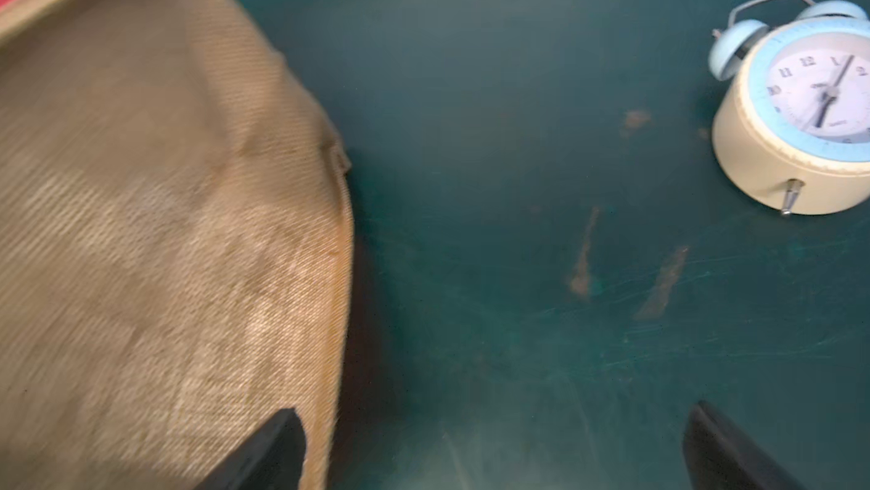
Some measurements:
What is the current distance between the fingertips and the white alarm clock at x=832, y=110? 21.9 centimeters.
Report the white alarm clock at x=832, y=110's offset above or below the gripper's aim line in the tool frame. 3.9 centimeters up.
